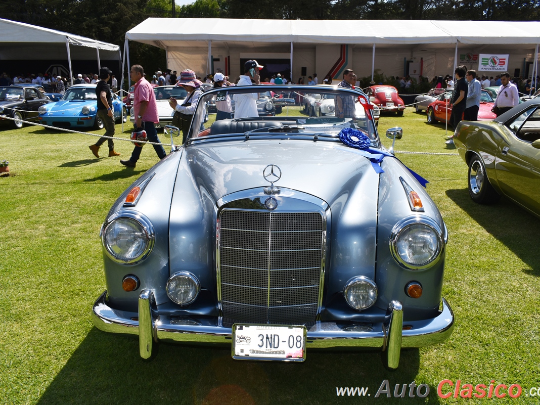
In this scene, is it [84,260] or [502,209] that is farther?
[502,209]

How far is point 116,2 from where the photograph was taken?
41779 mm

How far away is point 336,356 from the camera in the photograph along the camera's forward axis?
9.98ft

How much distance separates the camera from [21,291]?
154 inches

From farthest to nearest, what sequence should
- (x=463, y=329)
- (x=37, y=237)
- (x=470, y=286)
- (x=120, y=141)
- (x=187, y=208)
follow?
(x=120, y=141), (x=37, y=237), (x=470, y=286), (x=463, y=329), (x=187, y=208)

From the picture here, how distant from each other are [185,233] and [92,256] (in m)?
2.42

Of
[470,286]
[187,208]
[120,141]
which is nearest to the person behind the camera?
[187,208]

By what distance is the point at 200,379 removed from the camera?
282 centimetres

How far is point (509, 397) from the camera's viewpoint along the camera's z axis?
263 centimetres

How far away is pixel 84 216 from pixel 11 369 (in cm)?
326

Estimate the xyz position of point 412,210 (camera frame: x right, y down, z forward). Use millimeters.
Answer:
(841, 45, 2623)

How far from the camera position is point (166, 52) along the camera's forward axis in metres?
26.6

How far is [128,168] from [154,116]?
1.23 m

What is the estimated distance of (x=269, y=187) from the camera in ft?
8.51

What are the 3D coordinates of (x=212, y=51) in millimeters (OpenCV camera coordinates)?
(-3732, -9737, 29170)

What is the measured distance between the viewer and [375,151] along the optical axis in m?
3.64

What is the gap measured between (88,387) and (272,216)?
154cm

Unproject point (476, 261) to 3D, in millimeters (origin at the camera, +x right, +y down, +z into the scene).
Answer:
(2068, 589, 4453)

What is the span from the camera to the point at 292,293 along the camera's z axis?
2572 mm

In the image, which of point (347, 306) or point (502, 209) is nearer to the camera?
point (347, 306)

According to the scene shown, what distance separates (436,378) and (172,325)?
5.49 ft

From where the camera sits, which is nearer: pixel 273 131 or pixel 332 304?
pixel 332 304

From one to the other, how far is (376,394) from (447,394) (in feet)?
1.40
